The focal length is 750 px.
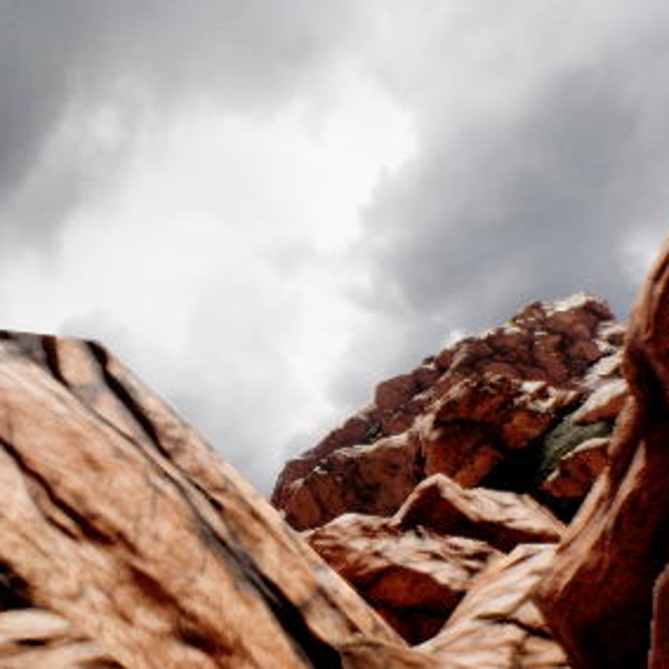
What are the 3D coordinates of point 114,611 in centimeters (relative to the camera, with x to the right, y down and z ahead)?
(-304, 384, 964)

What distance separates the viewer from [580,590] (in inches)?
515

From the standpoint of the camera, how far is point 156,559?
38.3ft

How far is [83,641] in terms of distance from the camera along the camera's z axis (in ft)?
22.5

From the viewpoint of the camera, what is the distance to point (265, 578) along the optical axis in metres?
14.2

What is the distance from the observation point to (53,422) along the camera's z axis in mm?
12153

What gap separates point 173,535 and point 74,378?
4.38 metres

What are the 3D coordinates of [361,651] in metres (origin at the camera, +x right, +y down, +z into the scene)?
(0.49, 6.32, 14.51)

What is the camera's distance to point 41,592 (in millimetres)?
8314

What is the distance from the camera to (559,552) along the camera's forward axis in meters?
15.2

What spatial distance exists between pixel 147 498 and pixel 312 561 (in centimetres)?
593

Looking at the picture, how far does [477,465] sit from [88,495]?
60496 mm

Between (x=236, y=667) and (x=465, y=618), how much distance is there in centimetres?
1233

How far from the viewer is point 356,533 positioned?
30517 mm

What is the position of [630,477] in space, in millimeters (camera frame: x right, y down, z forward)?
(4702, 2469, 13281)

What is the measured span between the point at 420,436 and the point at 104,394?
2544 inches

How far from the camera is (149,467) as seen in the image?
13.8m
